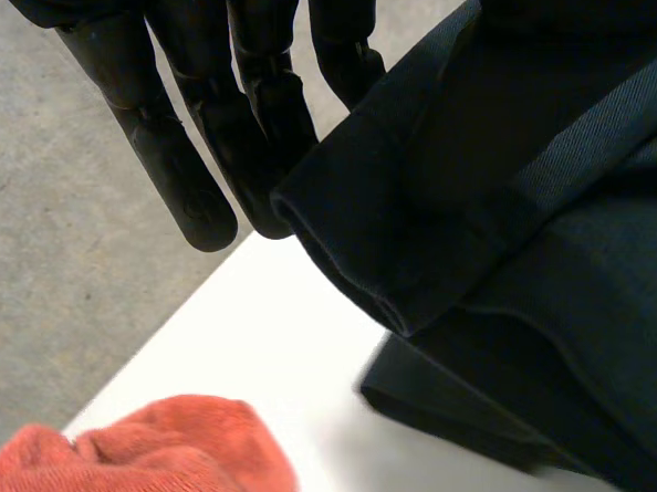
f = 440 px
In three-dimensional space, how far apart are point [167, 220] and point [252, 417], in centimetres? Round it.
It's about 38cm.

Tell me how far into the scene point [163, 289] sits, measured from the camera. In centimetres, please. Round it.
Around 61cm.

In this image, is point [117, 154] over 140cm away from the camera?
nope

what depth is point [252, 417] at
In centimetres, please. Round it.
About 31cm.

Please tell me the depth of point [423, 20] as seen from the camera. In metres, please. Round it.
It's about 0.81m away.

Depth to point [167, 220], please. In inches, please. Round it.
Point [167, 220] sits about 24in away.

